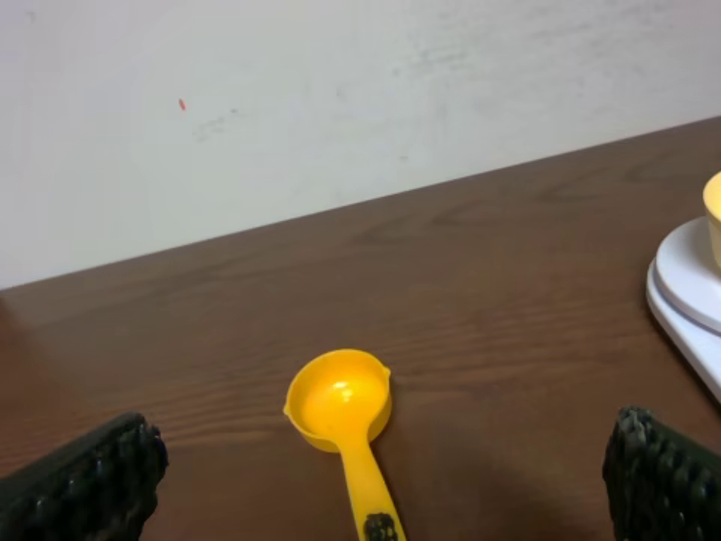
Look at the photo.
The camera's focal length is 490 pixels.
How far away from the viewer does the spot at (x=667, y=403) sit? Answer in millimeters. 260 mm
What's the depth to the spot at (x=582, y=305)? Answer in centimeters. 34.3 cm
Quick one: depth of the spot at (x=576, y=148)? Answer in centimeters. 58.3 cm
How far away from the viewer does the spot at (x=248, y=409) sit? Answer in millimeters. 353 mm
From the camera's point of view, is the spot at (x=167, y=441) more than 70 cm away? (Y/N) N
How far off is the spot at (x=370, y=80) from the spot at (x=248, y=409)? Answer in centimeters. 37.8 cm
